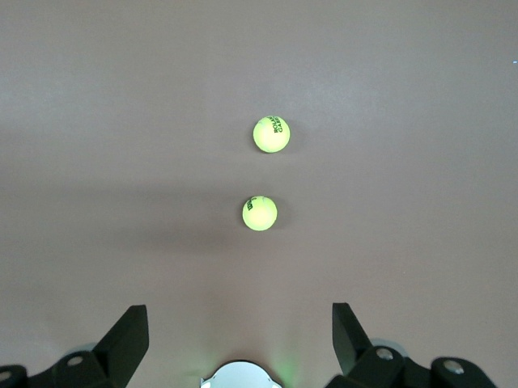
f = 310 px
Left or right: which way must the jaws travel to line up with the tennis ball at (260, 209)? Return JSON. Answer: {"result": "right"}
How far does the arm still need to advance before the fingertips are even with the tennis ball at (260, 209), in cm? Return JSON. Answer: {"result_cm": 42.5}
